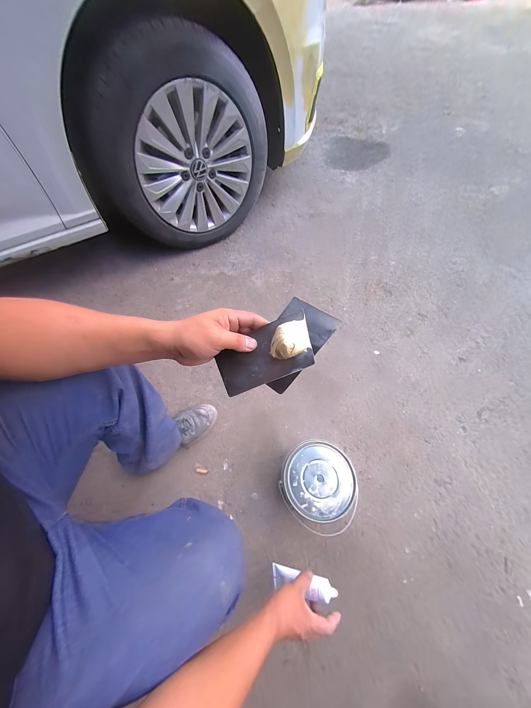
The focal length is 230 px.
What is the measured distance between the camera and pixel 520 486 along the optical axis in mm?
615

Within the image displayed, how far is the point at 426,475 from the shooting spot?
2.056 feet

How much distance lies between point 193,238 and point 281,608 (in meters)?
1.183

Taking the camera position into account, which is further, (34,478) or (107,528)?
(107,528)

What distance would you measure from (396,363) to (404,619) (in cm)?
63.1

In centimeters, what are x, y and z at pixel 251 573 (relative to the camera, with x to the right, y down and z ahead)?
(-3.4, 52.8, 55.2)

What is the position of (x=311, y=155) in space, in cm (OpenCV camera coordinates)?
(28.8, -126.0, 145.2)

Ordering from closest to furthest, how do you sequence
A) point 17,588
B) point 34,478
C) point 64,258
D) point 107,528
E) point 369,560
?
1. point 17,588
2. point 34,478
3. point 107,528
4. point 369,560
5. point 64,258

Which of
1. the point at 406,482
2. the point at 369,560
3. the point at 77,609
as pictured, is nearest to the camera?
the point at 77,609

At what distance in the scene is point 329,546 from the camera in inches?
22.24

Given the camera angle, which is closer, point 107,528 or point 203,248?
point 107,528

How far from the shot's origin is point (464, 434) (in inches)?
26.45

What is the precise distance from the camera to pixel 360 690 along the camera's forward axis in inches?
18.16

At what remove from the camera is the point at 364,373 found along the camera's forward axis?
762mm

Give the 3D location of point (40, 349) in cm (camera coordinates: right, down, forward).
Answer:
(-24.5, -0.5, 25.0)

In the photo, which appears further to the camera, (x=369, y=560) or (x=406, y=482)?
(x=406, y=482)

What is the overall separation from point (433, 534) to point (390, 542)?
0.362 feet

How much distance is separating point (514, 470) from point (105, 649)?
0.945 meters

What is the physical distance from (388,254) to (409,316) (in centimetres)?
33.9

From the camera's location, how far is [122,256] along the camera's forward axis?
101.6cm

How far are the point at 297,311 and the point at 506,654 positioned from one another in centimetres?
85.3

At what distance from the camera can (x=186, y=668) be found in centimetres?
30.4

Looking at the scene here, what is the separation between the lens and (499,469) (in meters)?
0.632
